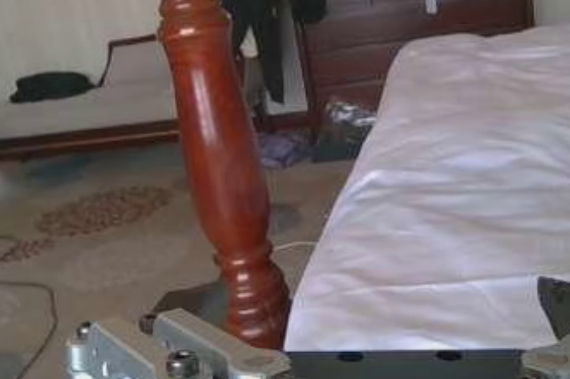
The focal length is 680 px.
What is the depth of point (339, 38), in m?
3.375
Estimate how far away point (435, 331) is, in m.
0.441
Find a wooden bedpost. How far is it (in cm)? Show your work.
Position in the image: (215, 127)
Edges: (160, 37), (229, 22)
Span in the image = sqrt((229 - 160)^2 + (37 - 22)^2) = 71 px
Real span: about 8.2 cm
Distance = focal length * real span / span in the image = 680 * 8.2 / 71 = 78.5 cm
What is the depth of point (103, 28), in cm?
400.0
